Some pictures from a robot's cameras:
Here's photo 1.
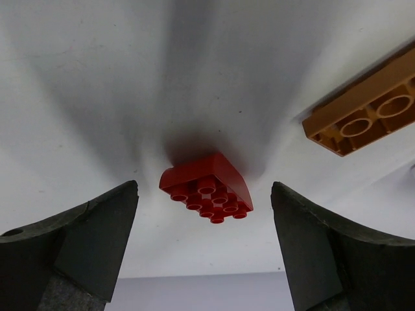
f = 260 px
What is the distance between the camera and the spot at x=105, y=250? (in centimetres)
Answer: 10.5
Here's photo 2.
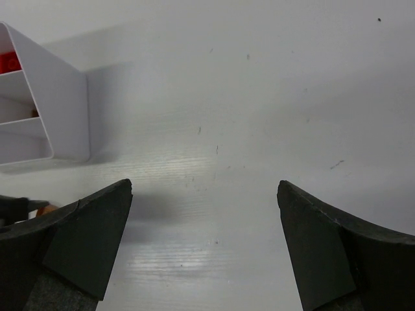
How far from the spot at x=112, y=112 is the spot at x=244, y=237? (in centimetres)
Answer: 26.3
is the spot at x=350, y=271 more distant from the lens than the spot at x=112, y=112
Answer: no
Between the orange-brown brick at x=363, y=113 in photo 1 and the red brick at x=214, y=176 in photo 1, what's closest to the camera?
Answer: orange-brown brick
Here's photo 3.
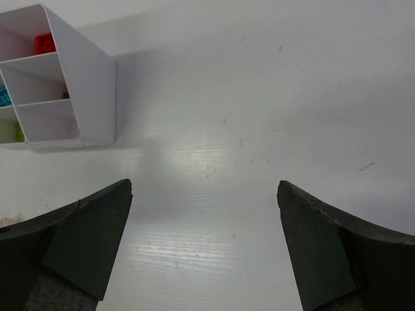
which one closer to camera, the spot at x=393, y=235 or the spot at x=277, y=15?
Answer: spot at x=393, y=235
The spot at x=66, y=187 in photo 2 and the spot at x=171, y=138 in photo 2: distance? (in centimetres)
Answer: 18.6
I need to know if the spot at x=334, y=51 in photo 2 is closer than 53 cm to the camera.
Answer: yes
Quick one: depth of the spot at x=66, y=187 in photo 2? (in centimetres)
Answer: 39.2
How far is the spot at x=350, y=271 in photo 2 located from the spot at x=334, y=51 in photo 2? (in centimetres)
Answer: 32.3
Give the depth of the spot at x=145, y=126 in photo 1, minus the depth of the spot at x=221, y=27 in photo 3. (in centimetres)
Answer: -24.3
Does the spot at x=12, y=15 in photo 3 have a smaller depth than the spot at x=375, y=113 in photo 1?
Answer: no
